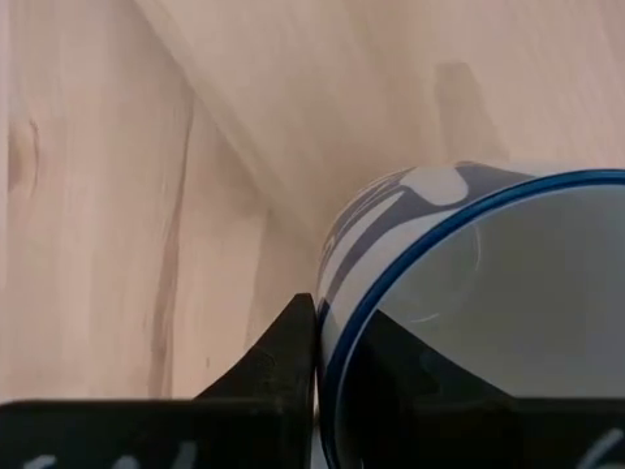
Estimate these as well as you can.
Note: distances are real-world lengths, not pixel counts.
What's the straight distance from the spot at (219,60) over to the spot at (110,366)? Answer in a sentence. Answer: From the spot at (219,60) to the spot at (110,366) it is 7.4 inches.
What's the camera's distance to the spot at (110,366)? Answer in a sentence. Answer: The camera sees the spot at (110,366) at a depth of 9.7 inches.
What's the depth of the spot at (219,60) in this frame? Answer in a sentence. Answer: From the viewpoint of this photo, the spot at (219,60) is 6.8 inches away.
distance the spot at (179,136) and the spot at (57,136)
Answer in a sentence. Answer: A straight line from the spot at (179,136) to the spot at (57,136) would be 2.4 inches long.
Give the depth of the spot at (145,431) relative to the camera. Answer in a sentence. Answer: The spot at (145,431) is at a depth of 1.3 inches.
Is distance camera to the spot at (8,330) smaller than 4 inches? True or false? Answer: False
Estimate how far the spot at (145,431) lies from the spot at (163,107) in the physical scene. Reply in plain English. Answer: Straight-line distance, the spot at (163,107) to the spot at (145,431): 8.2 inches.
